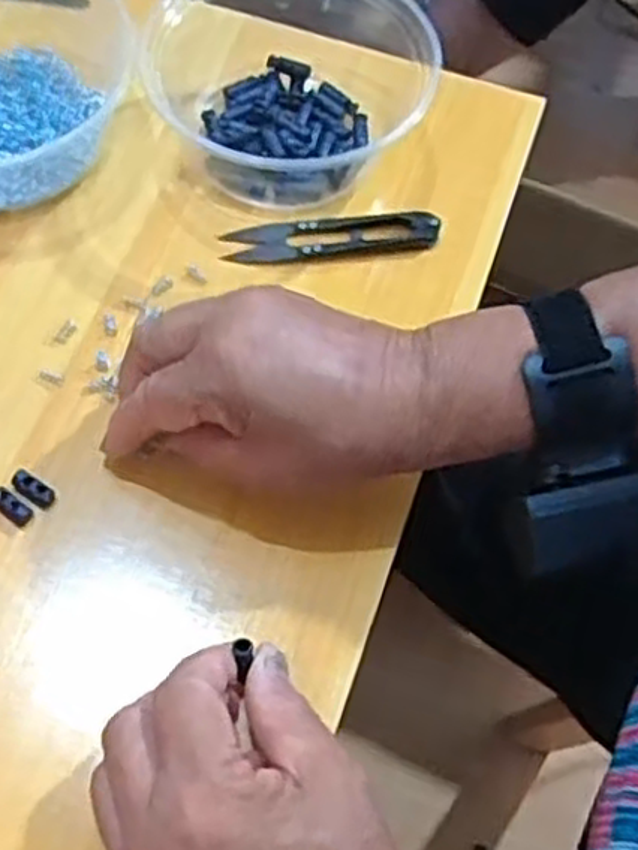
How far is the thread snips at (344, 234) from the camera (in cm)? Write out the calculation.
Endpoints: (220, 240), (441, 220)
Actual size ≈ 10.6 cm
Size in pixels = √((441 − 220)² + (240 − 220)²) = 222 px
Focal length ≈ 980 px
Distance from the camera = focal length × actual size / size in pixels = 980 × 10.6 / 222 = 46.8 cm
